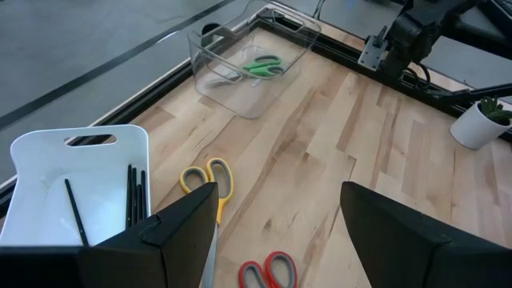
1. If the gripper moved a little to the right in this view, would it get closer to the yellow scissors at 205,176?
no
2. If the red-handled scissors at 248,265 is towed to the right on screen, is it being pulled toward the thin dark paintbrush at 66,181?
no
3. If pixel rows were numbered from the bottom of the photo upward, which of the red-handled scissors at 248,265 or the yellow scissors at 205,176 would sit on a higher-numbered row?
the yellow scissors
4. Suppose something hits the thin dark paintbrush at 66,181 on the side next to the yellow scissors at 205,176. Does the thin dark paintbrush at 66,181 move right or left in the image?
left
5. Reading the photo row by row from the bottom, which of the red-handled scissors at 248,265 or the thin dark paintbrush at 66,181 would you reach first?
the red-handled scissors
